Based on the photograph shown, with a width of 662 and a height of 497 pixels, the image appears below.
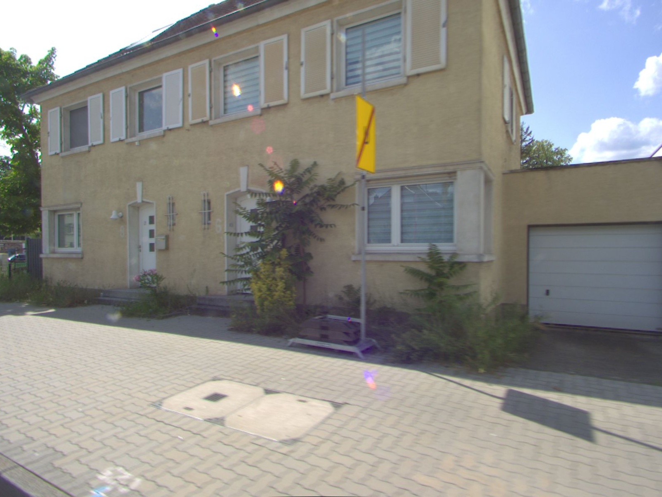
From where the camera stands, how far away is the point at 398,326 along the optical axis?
6.50 meters

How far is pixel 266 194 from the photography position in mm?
8171

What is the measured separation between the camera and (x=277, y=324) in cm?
646

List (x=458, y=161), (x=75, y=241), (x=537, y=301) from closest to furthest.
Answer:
1. (x=458, y=161)
2. (x=537, y=301)
3. (x=75, y=241)

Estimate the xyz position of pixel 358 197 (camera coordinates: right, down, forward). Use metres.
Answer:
(0.49, -0.90, 7.50)

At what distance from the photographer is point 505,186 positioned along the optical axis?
9.15m

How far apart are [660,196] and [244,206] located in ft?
27.2

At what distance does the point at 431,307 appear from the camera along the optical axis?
6054mm

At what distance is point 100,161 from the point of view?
11.2 metres

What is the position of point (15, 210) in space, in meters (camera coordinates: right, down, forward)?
(-11.24, -1.32, 14.14)

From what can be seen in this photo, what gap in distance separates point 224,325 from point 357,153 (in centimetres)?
394

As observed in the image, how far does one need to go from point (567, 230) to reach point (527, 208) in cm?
92

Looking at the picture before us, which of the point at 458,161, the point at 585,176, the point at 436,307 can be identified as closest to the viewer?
the point at 436,307

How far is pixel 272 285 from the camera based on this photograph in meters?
7.02

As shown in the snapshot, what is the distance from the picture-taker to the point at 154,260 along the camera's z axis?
1067 cm

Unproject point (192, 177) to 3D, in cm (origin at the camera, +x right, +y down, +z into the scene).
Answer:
(-328, -161, 952)

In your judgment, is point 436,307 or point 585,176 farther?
point 585,176

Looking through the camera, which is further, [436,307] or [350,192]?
[350,192]

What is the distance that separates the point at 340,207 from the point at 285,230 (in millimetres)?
1092

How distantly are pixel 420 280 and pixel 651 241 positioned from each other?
16.4 feet

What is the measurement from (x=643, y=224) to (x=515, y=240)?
2.25 meters

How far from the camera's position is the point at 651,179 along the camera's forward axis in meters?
7.97

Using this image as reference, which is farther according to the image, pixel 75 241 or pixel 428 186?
pixel 75 241
